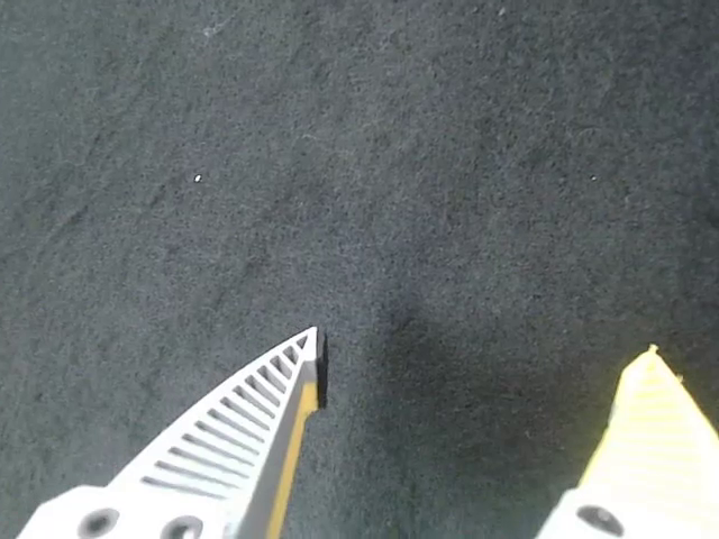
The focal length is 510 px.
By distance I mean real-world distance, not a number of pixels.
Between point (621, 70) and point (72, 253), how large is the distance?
177 mm

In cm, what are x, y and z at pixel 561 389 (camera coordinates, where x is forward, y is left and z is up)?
(13.0, -5.4, -3.2)

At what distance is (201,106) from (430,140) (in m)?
0.08

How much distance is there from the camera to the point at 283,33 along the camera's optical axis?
0.537ft

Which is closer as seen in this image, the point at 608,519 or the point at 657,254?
the point at 608,519

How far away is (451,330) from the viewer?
13.9 centimetres

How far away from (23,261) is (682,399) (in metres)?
0.20

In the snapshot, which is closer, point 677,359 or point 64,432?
point 677,359

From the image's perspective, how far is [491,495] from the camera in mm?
131

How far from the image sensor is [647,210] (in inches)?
5.13

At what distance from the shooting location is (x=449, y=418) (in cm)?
13.6

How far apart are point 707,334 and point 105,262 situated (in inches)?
6.88

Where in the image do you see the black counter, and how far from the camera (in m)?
(337, 135), 0.155 m

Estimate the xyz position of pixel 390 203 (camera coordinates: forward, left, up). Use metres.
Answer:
(0.148, -0.012, 0.017)

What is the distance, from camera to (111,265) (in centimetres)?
17.0

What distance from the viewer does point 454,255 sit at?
141 millimetres

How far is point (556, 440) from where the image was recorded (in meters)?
0.13
